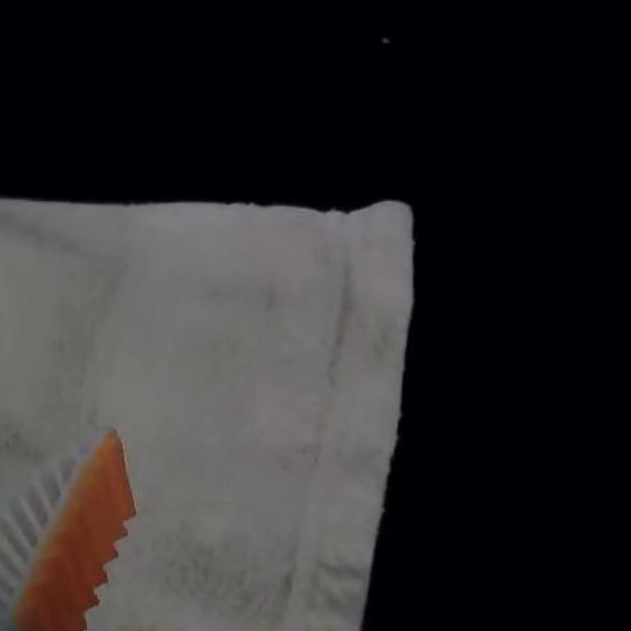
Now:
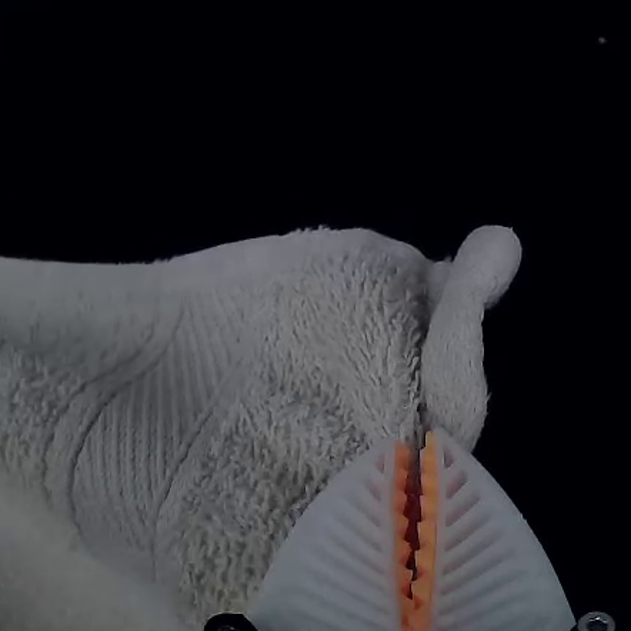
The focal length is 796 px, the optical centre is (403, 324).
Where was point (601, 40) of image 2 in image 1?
[384, 42]
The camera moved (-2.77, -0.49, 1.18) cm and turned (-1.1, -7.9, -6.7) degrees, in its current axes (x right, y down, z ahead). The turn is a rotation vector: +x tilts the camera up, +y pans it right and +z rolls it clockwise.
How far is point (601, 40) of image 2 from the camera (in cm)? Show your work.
In image 1: (384, 42)
Lens distortion: too large to triangulate
Estimated depth ≈ 25.5 cm
